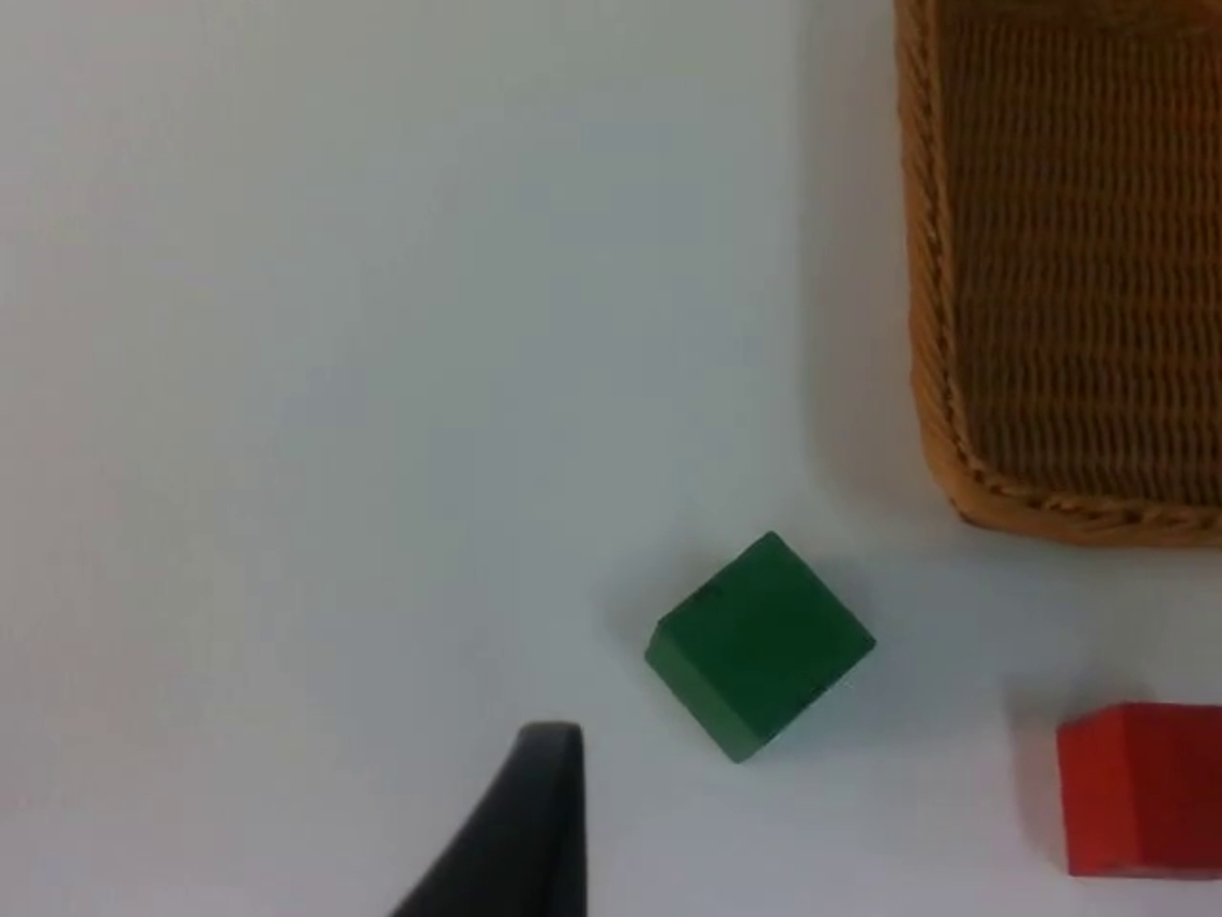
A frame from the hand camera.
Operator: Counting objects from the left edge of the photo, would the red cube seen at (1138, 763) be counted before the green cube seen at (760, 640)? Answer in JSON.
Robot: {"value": "no"}
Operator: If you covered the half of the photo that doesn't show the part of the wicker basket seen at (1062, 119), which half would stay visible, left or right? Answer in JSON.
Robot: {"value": "right"}
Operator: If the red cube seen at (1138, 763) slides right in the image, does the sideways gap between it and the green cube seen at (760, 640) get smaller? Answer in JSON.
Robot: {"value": "no"}
